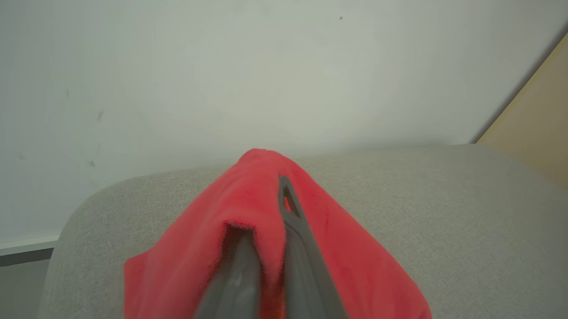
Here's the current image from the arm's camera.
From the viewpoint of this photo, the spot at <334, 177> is 29 cm away.
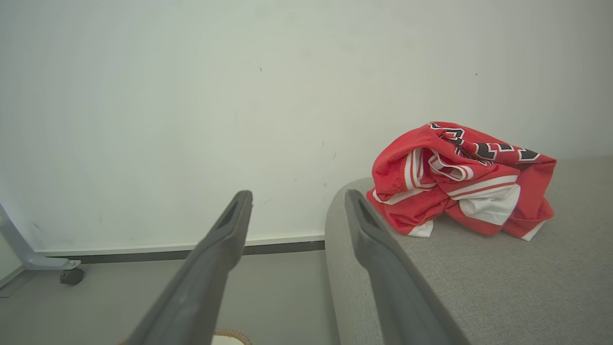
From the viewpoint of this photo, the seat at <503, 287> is 25 cm away.
